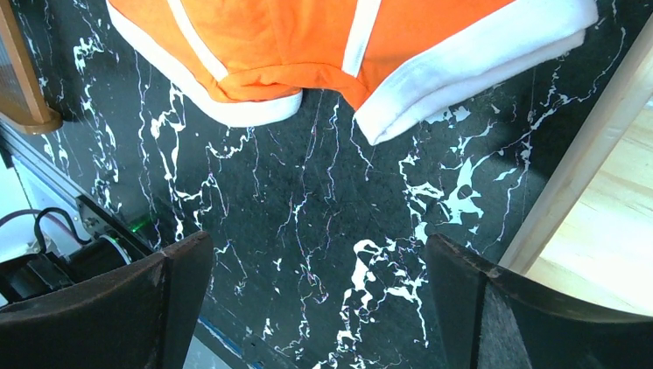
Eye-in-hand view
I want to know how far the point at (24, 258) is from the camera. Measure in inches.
Maybe 16.6in.
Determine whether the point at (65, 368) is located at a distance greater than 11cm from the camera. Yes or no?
No.
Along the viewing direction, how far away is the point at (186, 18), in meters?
About 0.191m from the camera.
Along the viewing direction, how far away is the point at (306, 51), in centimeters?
Its depth is about 18.4cm.
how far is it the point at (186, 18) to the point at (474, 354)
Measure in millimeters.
Straight line: 191mm.
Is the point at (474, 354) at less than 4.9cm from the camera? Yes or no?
No.
